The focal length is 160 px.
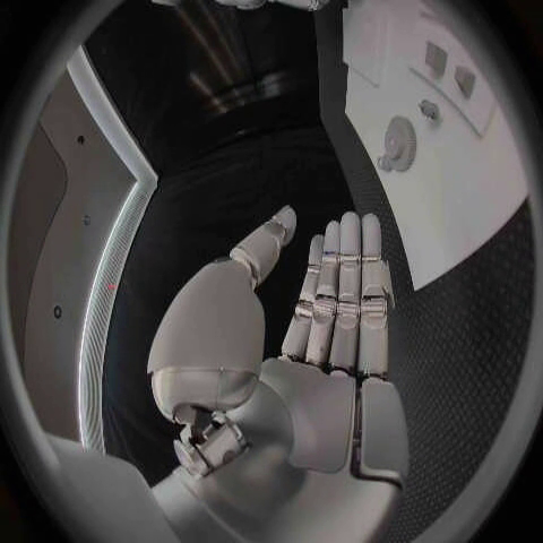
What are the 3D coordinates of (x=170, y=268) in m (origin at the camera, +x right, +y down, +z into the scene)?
(-0.721, -0.022, 0.935)

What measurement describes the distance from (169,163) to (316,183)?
159.1cm

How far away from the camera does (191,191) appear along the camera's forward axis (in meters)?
1.161

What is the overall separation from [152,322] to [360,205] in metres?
1.198

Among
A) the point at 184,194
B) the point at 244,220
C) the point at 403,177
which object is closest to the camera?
the point at 403,177

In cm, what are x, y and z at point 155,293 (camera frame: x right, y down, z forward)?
(-83.9, 11.9, 90.3)

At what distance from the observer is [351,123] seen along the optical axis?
0.265 m

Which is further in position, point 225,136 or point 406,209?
point 225,136

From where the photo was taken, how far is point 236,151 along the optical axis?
1161 millimetres

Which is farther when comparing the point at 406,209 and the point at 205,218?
the point at 205,218

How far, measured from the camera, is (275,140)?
41.93 inches

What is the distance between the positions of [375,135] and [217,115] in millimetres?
1357

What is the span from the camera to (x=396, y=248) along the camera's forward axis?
0.192 metres

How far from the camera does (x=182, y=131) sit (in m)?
1.060

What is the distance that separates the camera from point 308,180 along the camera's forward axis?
0.846 metres

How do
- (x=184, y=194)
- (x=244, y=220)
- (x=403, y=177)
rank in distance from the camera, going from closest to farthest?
(x=403, y=177) → (x=244, y=220) → (x=184, y=194)

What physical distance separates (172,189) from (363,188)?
5.491 ft

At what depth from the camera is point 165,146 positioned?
3.747ft

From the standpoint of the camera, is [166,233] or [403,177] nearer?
[403,177]

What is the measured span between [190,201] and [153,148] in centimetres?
82.2

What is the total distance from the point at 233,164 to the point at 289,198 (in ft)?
1.984

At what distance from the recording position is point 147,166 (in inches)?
48.24

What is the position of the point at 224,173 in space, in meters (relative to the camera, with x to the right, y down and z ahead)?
(-0.392, -0.633, 1.099)
